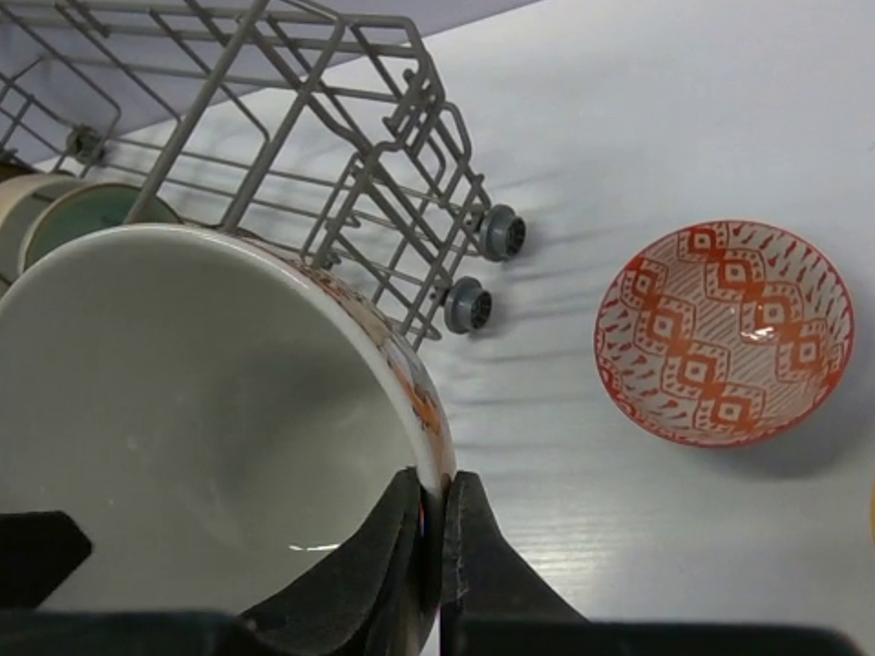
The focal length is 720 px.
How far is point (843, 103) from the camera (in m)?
0.41
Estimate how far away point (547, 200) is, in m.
0.47
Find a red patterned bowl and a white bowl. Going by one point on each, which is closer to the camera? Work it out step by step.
Red patterned bowl: pixel (727, 322), depth ≈ 38.7 cm
White bowl: pixel (179, 388), depth ≈ 18.8 cm
Comparison: 18.8 < 38.7
Closer to the camera: white bowl
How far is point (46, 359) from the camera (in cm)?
16.2
